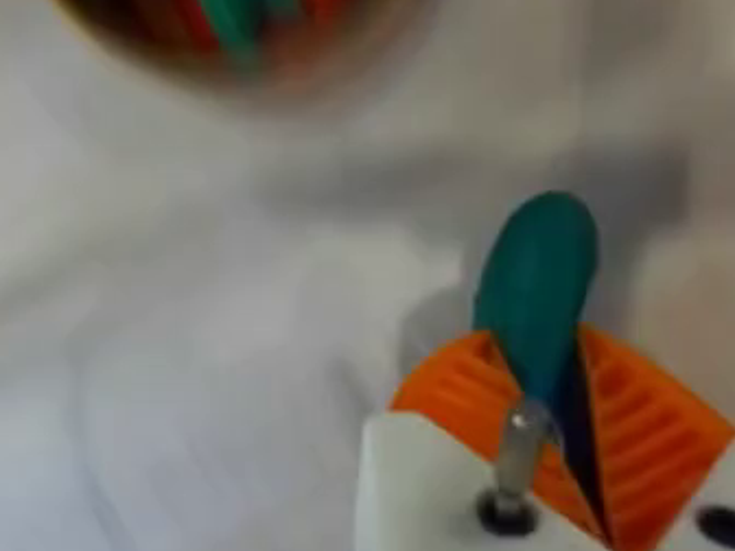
Q1. Range to point (20, 278)? Measure in cm.
A1. 35.7

Q2. Does the gap between the lens and point (372, 191) exceed 80 cm? (yes/no)
A2. no

Q3. Where along the depth axis is point (327, 416), counting from the camera? Measure in cm.
A3. 34.6

